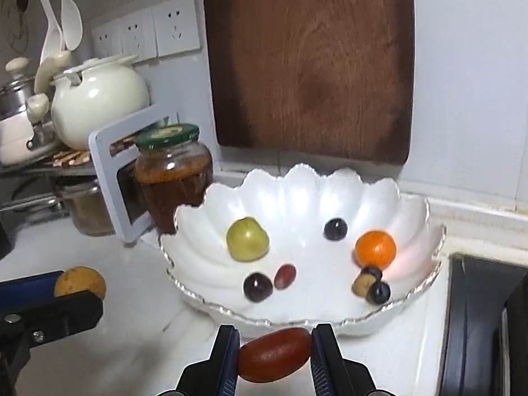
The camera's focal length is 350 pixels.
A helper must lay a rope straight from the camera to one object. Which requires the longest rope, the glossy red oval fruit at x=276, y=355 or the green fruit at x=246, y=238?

the green fruit

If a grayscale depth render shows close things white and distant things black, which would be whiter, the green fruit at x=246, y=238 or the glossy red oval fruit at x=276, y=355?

the glossy red oval fruit

